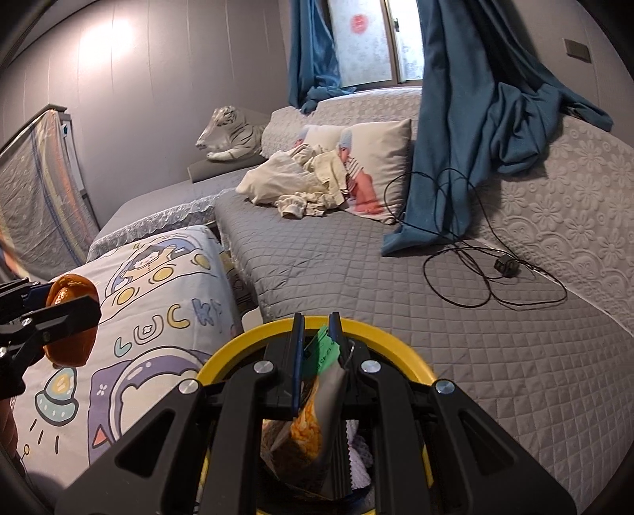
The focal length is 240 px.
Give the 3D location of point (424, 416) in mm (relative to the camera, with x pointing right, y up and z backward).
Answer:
(35, -51, -61)

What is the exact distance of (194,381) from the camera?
66mm

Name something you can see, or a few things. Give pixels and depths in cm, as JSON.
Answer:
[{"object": "snack wrapper", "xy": [313, 419], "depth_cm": 6.1}]

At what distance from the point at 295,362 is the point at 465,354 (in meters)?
0.38

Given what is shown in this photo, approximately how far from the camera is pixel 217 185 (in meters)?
1.55

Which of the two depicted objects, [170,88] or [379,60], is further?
[170,88]

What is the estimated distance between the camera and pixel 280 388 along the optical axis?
0.232 feet

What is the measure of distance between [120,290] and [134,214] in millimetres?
1353

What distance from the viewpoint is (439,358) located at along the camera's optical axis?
339mm

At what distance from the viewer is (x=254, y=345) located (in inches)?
10.98

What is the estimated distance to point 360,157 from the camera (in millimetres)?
833

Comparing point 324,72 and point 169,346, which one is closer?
point 169,346

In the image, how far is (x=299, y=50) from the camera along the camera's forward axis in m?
1.30

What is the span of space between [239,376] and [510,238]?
76.1cm

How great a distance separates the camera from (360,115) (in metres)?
1.03

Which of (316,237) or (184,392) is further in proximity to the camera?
(316,237)

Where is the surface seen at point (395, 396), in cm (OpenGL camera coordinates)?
(2.3, -4.1, -6.1)

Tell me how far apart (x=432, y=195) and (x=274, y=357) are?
2.440 feet
